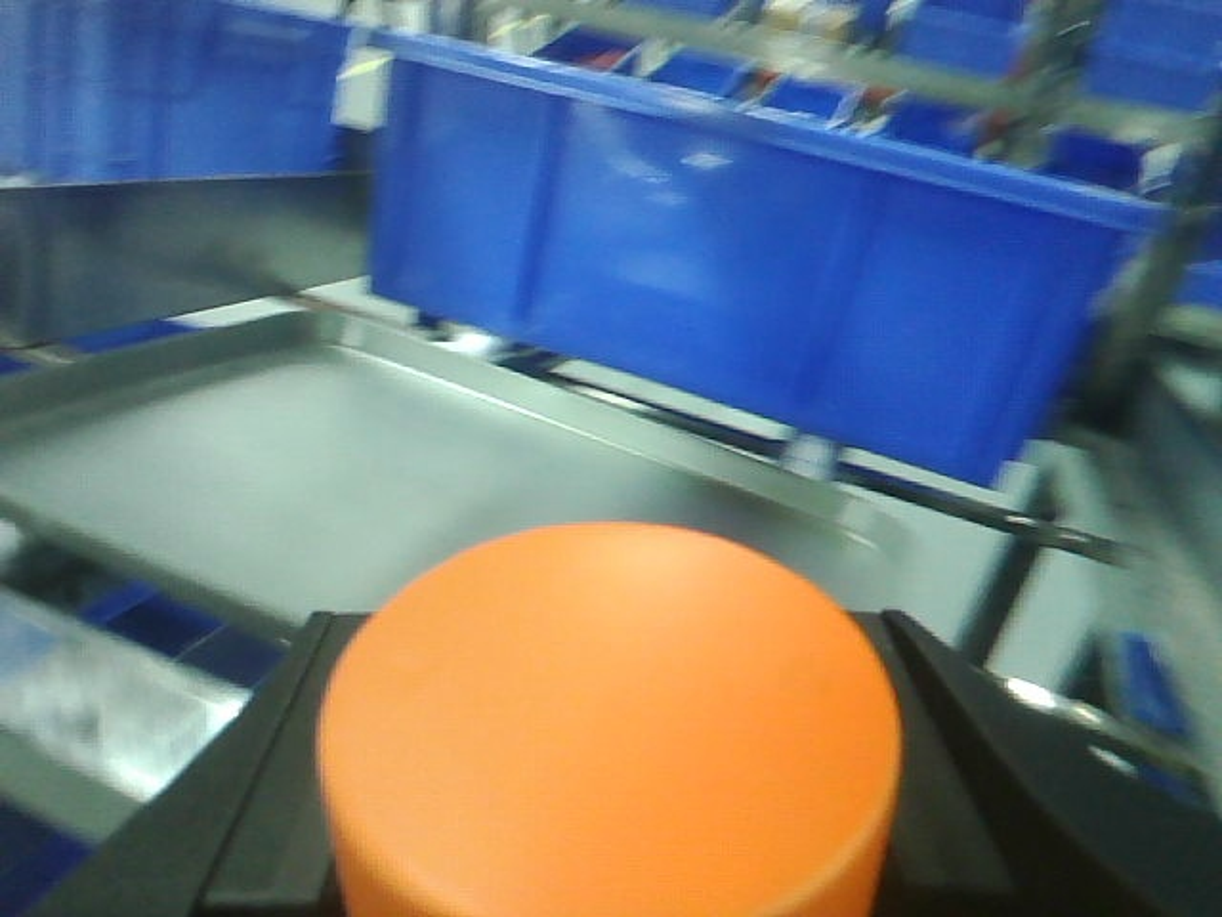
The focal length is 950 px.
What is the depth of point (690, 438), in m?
0.473
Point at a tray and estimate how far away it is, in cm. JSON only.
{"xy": [287, 478], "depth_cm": 37.7}
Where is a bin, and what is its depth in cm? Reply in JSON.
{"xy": [764, 268], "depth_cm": 56.0}
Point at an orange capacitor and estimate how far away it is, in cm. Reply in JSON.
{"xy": [611, 726], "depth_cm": 7.3}
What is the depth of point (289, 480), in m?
0.376
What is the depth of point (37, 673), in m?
0.276
